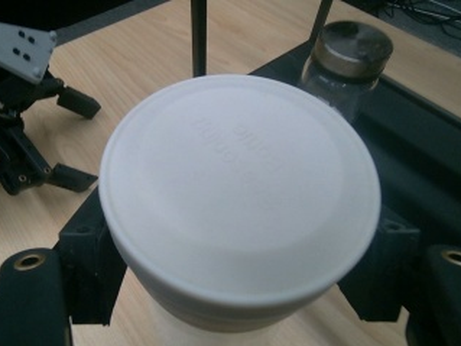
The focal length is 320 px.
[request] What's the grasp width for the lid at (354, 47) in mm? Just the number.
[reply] 49
